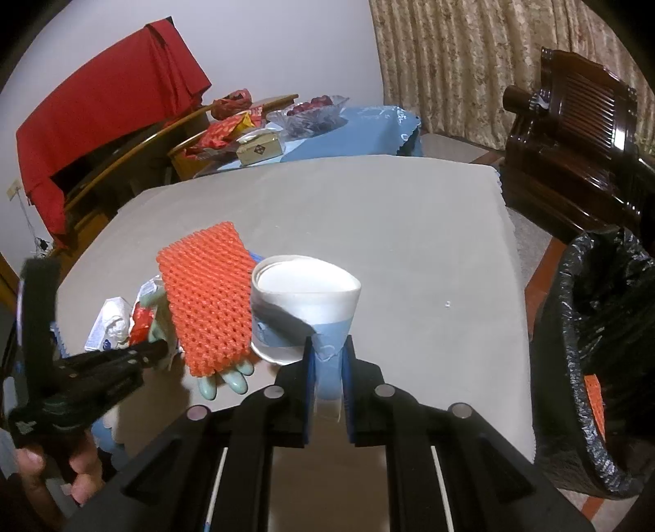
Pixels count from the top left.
| the table at column 369, row 213 z distance from camera | 33.9 cm. |
| sensor-to-paper cup at column 305, row 307 distance | 10.1 cm. |
| pixel column 312, row 141 depth estimate | 62.3 cm. |
| pixel column 368, row 377 distance from lens | 8.8 cm. |
| pixel column 198, row 174-to-pixel column 212, row 110 depth gap | 43.1 cm. |
| pixel column 338, row 102 depth | 67.6 cm. |
| pixel column 376, row 164 camera distance | 43.5 cm. |
